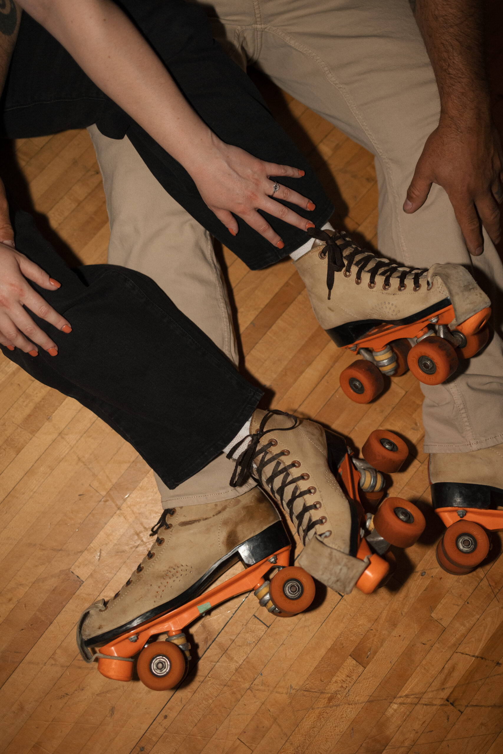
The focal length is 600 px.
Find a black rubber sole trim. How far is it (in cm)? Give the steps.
Position in the image: (206, 580)
Edge pixels: (85, 646), (286, 532)
Span in the image = √((286 − 85)² + (646 − 532)²) = 231 px
Physical span ≈ 27.3 cm
Depth = focal length × physical span / span in the image = 600 × 27.3 / 231 = 70.9 cm
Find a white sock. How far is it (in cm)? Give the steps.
Position in the image: (308, 244)
Edge pixels: (292, 259), (330, 225)
Span in the image = √((330 − 292)² + (259 − 225)²) = 51 px
Physical span ≈ 6.2 cm
Depth = focal length × physical span / span in the image = 600 × 6.2 / 51 = 72.9 cm
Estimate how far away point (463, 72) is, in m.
0.698
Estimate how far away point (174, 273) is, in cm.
75.6
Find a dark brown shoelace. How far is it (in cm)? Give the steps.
Position in the image: (278, 471)
Edge pixels: (251, 435), (307, 535)
Span in the image = √((307 − 251)² + (535 − 435)²) = 115 px
Physical span ≈ 13.2 cm
Depth = focal length × physical span / span in the image = 600 × 13.2 / 115 = 68.9 cm
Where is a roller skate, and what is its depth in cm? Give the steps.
Position in the image: (190, 586)
Edge pixels: (88, 661), (280, 521)
Span in the image = √((280 − 88)² + (661 − 521)²) = 238 px
Physical span ≈ 28.2 cm
Depth = focal length × physical span / span in the image = 600 × 28.2 / 238 = 71.1 cm
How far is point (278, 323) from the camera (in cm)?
85.7
